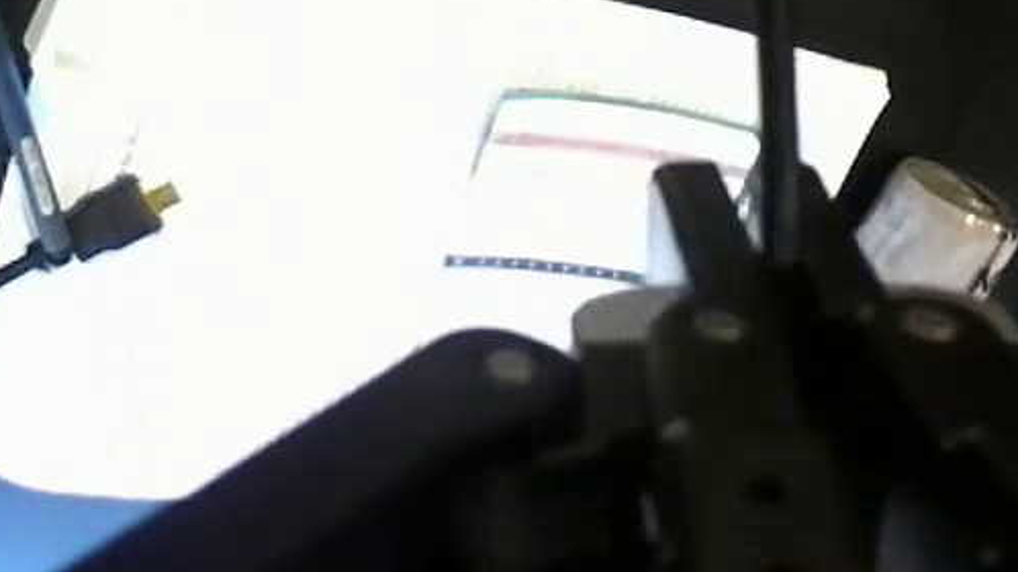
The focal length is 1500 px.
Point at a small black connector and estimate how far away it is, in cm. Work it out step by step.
Location: (115, 211)
Opposite edges: (70, 237), (171, 187)
Apparent size = sqrt((171 - 70)^2 + (237 - 187)^2) = 113 px
Actual size: about 3.4 cm
Depth = focal length * actual size / apparent size = 1500 * 3.4 / 113 = 45.1 cm
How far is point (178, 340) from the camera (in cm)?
50.3
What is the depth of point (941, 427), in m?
0.11
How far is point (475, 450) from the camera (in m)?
0.11
